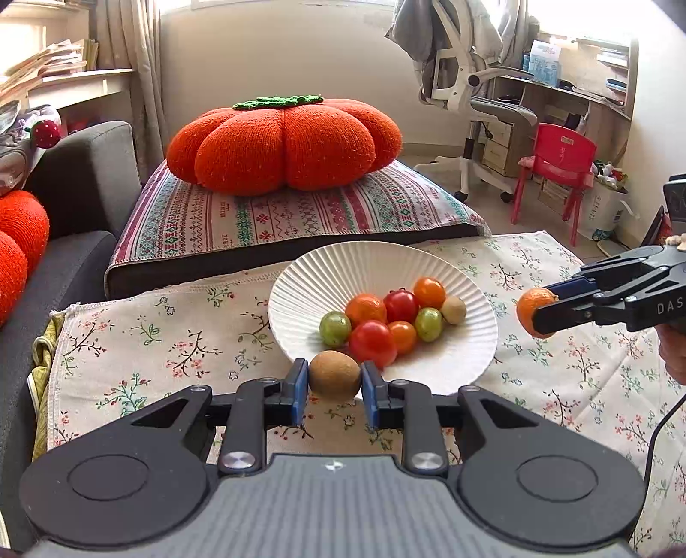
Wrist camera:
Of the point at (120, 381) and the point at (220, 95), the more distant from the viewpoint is the point at (220, 95).
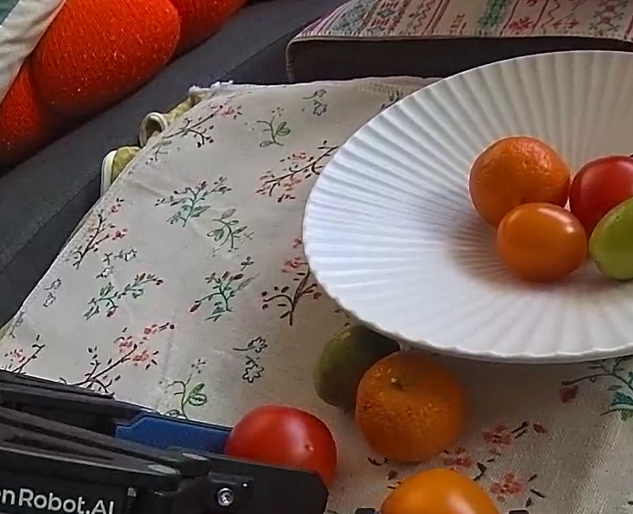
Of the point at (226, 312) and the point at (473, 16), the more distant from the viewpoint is the point at (473, 16).
